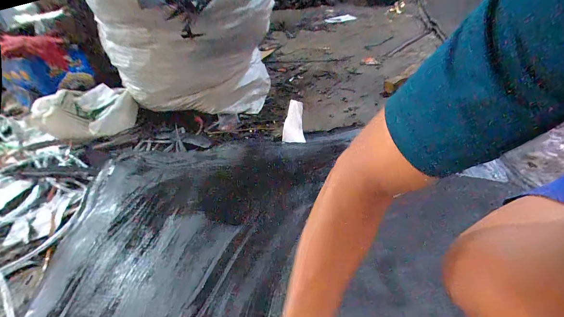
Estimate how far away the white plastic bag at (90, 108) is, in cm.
96.6
